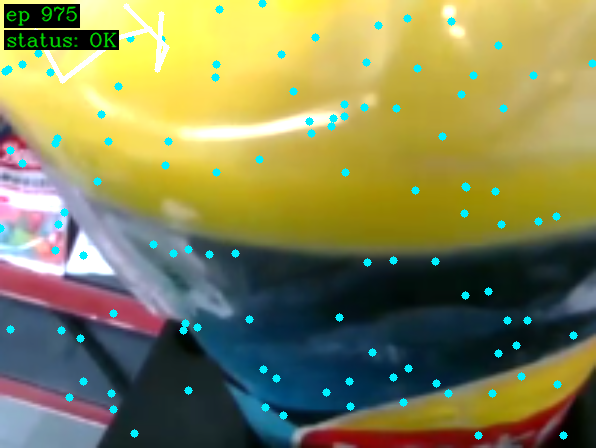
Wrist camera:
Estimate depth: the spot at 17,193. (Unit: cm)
74.5 cm

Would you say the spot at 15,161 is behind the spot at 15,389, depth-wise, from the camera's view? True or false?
False

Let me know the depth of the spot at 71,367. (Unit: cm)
108.5 cm

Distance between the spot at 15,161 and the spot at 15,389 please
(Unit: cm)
51.4 cm

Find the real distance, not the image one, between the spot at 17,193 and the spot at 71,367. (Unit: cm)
44.4 cm

